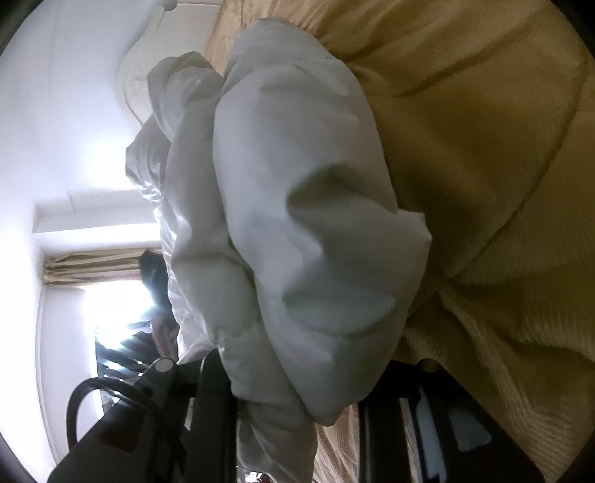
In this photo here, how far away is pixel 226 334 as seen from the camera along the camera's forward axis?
7.0cm

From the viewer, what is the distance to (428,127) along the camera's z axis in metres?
0.070

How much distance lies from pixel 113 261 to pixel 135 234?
0.374 metres

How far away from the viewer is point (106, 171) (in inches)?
57.21

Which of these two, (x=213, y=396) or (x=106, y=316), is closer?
(x=213, y=396)

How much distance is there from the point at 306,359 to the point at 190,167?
7.4 cm

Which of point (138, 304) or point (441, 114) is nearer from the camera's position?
point (441, 114)

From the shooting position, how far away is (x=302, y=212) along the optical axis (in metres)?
0.051

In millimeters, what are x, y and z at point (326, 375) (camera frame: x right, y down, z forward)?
(8, 39, 60)

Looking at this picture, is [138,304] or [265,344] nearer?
[265,344]

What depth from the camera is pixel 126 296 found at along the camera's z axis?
5.693 feet

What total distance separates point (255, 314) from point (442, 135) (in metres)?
0.090

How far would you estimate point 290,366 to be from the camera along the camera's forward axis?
6.7 cm

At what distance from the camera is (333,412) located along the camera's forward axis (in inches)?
2.51

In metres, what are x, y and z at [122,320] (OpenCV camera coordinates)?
(-1.516, 0.688, 1.518)

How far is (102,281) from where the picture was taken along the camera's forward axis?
1639 millimetres

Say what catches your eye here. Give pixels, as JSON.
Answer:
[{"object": "bedspread", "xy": [489, 163]}, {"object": "jacket", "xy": [291, 220]}, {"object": "curtain", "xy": [93, 266]}]

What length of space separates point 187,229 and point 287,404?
0.070 metres
